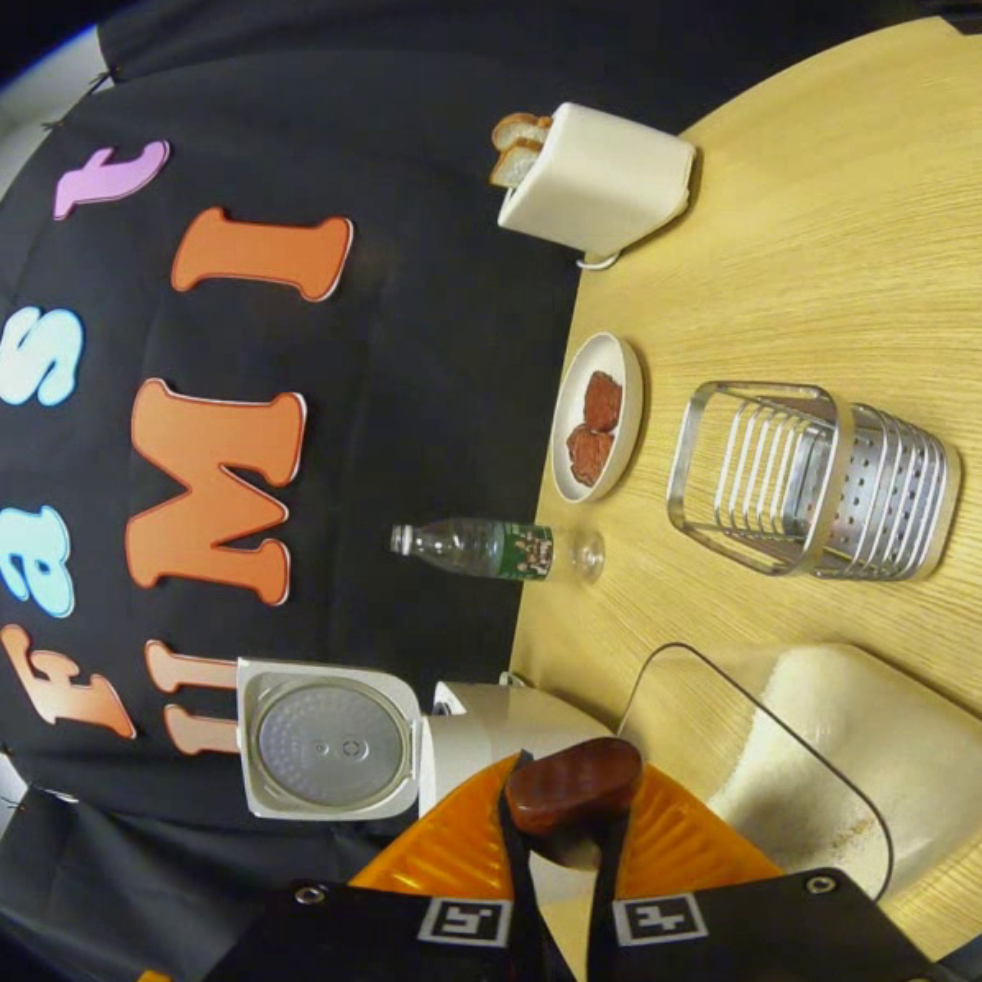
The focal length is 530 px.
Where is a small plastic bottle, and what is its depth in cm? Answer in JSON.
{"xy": [473, 549], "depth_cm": 50.1}
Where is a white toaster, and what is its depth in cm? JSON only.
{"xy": [598, 179], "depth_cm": 36.2}
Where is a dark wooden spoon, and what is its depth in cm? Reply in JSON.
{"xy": [572, 785], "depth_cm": 10.3}
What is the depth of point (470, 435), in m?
0.787
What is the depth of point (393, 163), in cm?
61.9
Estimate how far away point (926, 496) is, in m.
0.181
